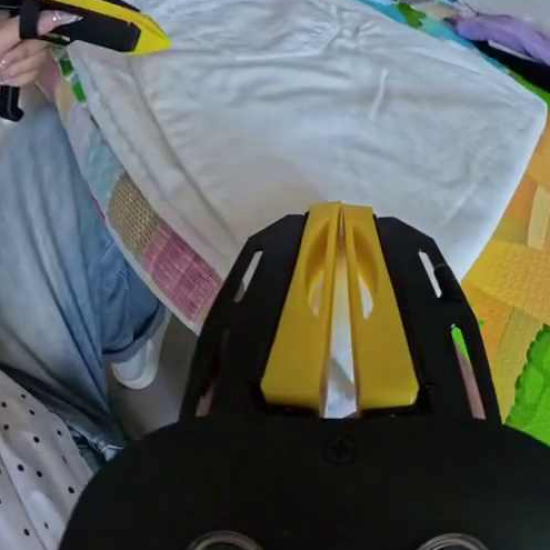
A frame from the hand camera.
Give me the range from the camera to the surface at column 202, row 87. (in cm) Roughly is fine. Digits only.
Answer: 31
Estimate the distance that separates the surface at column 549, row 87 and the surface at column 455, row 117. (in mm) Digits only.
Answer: 500
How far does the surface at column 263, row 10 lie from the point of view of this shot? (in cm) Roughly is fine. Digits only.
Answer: 39
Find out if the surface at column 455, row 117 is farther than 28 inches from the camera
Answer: No.
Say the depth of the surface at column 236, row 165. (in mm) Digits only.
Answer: 281
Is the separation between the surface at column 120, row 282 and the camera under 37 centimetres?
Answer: No.
